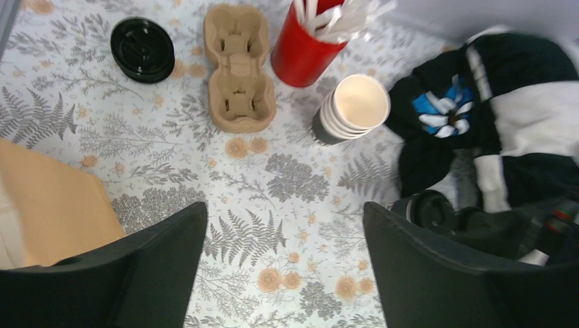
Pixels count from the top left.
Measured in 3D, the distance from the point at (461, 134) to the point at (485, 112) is 6.5cm.
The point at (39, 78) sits 46.2cm from the camera.
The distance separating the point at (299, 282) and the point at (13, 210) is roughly 41.6cm.
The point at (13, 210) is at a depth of 21.1cm.
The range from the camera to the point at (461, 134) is 61.5cm.
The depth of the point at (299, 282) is 52.2cm.
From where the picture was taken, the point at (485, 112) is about 60.6cm away.
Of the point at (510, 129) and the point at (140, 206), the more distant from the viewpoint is the point at (510, 129).
